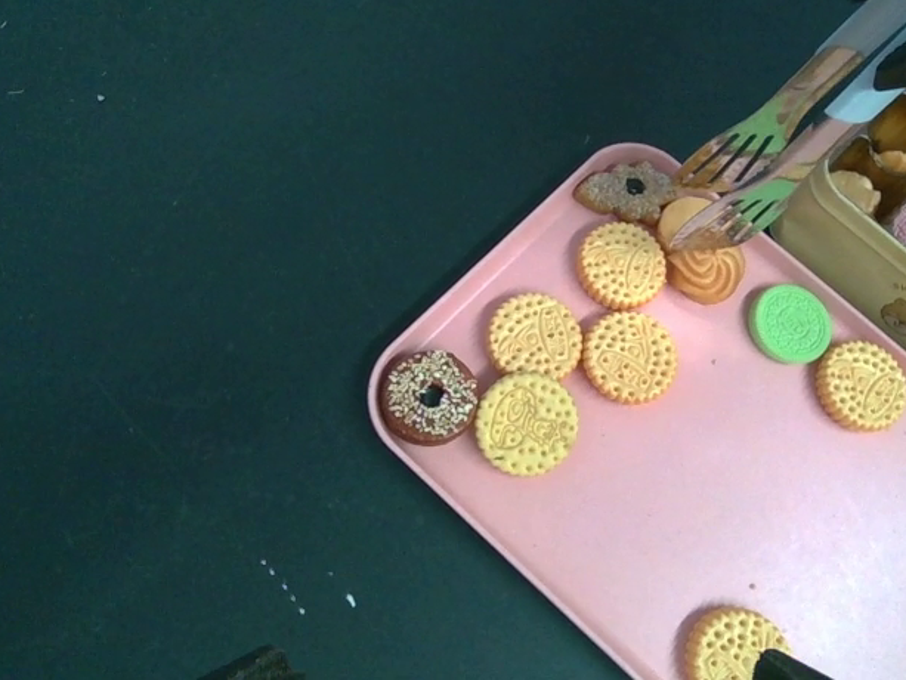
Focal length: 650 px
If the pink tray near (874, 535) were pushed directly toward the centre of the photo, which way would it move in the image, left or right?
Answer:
left
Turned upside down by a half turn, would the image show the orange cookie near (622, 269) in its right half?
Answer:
no
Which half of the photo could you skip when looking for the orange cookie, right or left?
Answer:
left
